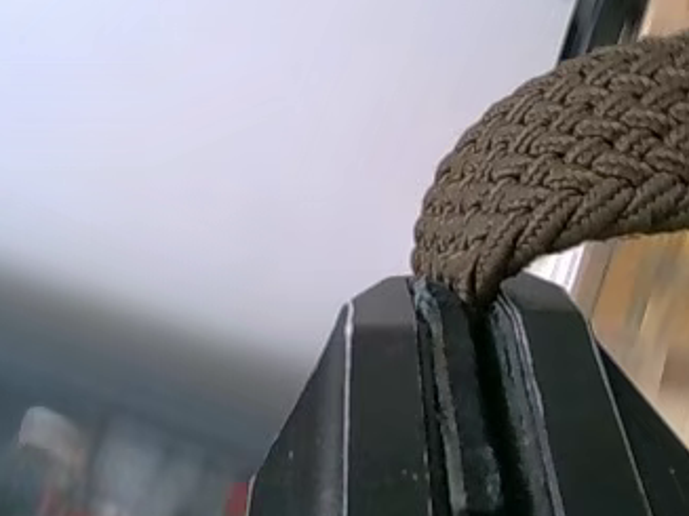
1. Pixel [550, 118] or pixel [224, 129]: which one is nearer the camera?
pixel [550, 118]
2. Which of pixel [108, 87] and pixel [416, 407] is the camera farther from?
pixel [108, 87]
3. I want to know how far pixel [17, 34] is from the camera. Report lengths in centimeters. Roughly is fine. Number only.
84
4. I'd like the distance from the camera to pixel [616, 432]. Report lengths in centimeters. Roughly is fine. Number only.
6
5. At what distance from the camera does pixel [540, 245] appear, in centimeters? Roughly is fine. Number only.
8
